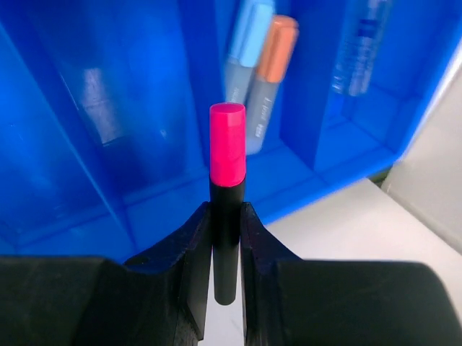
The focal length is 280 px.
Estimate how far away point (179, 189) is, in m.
0.248
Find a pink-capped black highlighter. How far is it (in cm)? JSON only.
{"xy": [227, 155], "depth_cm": 11.9}
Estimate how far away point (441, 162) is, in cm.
43.1
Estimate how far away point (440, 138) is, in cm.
42.3
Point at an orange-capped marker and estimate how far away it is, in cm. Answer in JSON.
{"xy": [273, 58], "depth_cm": 20.5}
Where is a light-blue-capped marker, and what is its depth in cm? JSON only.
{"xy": [249, 40], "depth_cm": 18.7}
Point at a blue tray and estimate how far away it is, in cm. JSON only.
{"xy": [86, 108], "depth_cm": 18.5}
